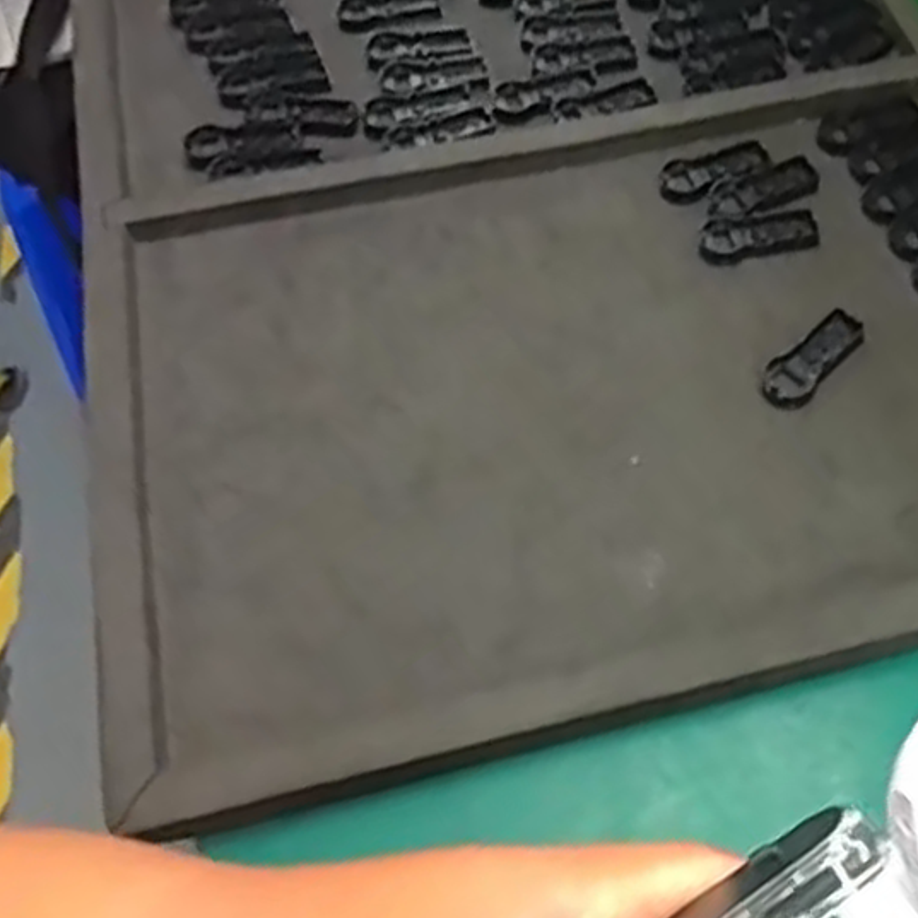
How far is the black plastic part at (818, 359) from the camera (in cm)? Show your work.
Edges: (851, 315), (770, 404)
True span ≈ 5.1 cm
Span in pixels = √((851 − 770)² + (404 − 315)²) = 120 px
Focal length ≈ 1140 px
Depth = focal length × true span ÷ span in pixels = 1140 × 5.1 ÷ 120 = 48.5 cm
